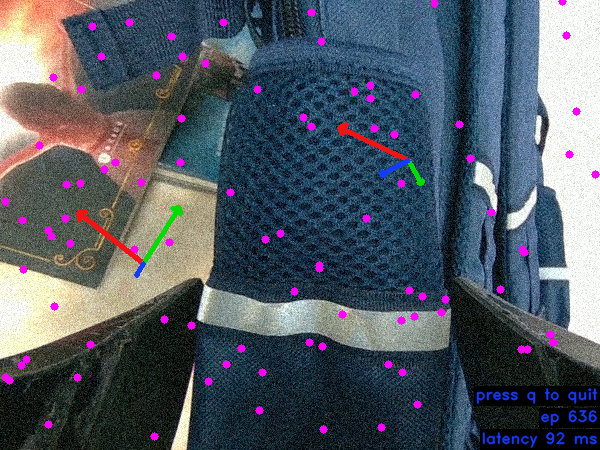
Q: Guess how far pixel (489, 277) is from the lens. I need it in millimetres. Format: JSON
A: {"result_mm": 262}
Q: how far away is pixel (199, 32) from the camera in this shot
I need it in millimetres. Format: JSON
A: {"result_mm": 169}
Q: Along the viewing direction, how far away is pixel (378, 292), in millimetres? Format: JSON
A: {"result_mm": 111}
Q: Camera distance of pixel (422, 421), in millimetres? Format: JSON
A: {"result_mm": 106}
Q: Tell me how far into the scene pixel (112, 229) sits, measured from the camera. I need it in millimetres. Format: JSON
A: {"result_mm": 214}
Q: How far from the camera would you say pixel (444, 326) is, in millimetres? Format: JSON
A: {"result_mm": 114}
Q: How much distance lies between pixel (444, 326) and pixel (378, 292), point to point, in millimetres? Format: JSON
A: {"result_mm": 23}
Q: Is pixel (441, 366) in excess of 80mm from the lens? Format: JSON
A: {"result": true}
